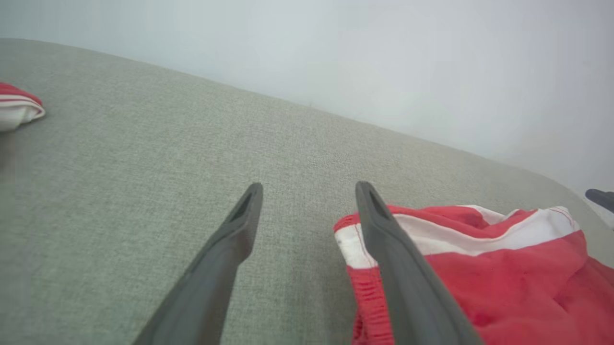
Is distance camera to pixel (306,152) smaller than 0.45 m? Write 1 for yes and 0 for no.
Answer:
1
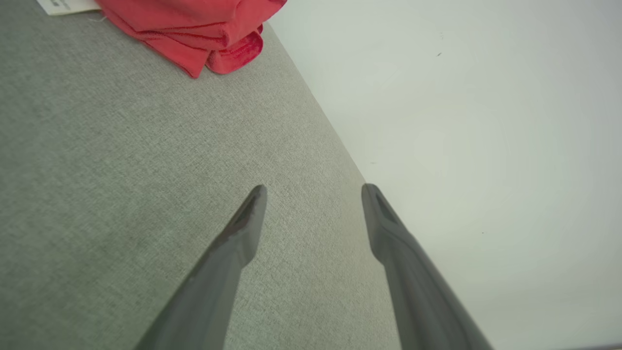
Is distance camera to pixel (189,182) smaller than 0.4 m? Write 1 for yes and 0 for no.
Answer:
1
